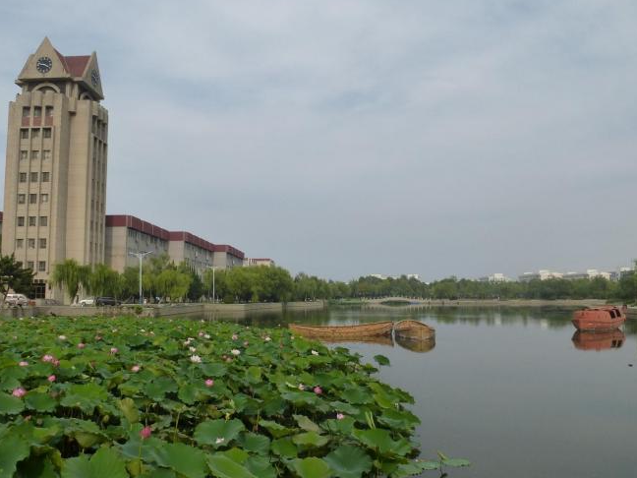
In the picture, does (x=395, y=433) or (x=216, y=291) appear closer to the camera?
(x=395, y=433)

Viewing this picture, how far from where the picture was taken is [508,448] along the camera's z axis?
24.2 ft

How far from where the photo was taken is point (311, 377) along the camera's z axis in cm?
627

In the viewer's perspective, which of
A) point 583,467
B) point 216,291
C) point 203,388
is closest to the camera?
point 203,388

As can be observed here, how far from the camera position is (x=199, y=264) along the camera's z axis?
238 feet

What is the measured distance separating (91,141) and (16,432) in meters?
50.3

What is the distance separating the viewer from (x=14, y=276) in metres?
36.1

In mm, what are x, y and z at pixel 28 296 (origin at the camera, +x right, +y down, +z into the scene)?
(-23715, 4724, 43802)

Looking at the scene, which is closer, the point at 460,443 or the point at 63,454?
the point at 63,454

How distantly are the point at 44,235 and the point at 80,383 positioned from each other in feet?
151

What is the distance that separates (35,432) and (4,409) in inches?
33.5

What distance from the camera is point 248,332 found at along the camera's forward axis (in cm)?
1217

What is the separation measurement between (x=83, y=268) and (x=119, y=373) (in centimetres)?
3893

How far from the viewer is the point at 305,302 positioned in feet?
261

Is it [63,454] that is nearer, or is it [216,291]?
[63,454]

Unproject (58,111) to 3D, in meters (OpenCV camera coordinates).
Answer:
(-22.62, -11.05, 46.98)

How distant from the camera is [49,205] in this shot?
4635cm

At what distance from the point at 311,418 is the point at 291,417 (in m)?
0.27

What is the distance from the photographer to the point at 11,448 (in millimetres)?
2516

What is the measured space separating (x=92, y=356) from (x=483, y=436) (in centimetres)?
556

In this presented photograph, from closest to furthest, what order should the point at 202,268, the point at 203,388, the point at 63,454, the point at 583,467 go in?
the point at 63,454, the point at 203,388, the point at 583,467, the point at 202,268

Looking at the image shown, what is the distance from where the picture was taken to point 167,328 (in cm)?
1101

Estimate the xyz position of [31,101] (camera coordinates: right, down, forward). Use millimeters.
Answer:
(-25012, -11944, 47093)
